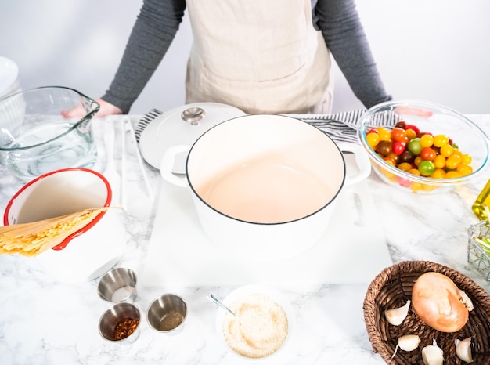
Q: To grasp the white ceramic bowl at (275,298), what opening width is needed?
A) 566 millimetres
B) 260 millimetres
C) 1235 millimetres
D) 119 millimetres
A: D
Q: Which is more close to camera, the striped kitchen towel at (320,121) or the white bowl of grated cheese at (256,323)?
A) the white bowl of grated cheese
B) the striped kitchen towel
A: A
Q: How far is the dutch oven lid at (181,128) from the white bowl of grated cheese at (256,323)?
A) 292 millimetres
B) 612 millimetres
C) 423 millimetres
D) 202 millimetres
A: C
